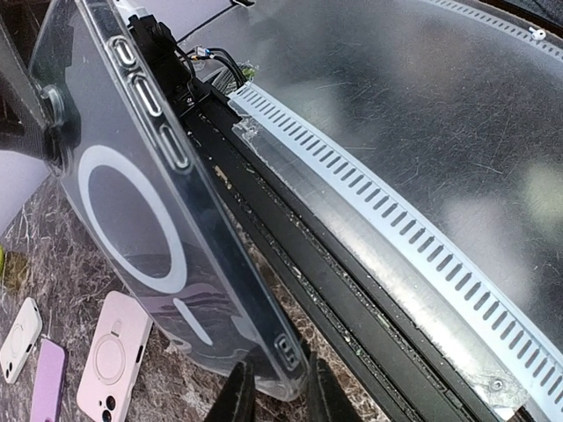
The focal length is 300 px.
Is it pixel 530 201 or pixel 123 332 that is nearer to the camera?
pixel 530 201

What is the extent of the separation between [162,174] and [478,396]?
0.783 feet

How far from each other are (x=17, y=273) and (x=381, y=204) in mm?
628

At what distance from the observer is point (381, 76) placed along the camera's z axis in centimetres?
32.6

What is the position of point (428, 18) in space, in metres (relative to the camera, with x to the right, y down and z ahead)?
(0.238, -0.297, 0.358)

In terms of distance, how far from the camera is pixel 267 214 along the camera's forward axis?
29.2 cm

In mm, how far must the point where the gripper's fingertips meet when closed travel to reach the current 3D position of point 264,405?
152

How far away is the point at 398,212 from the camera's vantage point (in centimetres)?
24.4

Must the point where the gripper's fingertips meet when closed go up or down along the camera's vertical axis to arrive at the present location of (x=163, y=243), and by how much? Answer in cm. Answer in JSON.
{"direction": "up", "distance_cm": 4.4}

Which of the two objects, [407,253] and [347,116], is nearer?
[407,253]

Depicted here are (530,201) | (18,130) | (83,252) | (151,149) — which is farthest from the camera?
(83,252)

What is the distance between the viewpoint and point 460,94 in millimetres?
276

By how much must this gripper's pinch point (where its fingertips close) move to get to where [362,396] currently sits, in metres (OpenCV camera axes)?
(0.063, 0.082, 0.095)

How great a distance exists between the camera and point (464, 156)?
242 mm

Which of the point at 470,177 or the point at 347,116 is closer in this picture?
the point at 470,177

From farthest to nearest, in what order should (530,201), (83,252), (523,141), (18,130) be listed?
(83,252)
(523,141)
(530,201)
(18,130)

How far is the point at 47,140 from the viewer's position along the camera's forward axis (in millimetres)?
82

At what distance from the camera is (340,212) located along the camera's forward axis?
26.3 cm

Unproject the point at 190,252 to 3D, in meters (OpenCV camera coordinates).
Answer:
(-0.023, 0.011, 0.080)

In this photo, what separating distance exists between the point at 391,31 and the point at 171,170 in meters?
0.438

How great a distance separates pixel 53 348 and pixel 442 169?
50.7cm

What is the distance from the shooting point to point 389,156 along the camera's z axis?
0.272 m

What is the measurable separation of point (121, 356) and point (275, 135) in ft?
0.960

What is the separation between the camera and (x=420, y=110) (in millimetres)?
284

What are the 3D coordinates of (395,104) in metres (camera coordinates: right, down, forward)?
(0.133, -0.118, 0.299)

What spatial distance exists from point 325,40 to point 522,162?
1.057 feet

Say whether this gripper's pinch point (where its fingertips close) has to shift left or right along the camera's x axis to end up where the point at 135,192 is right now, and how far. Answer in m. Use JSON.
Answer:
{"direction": "left", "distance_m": 0.041}
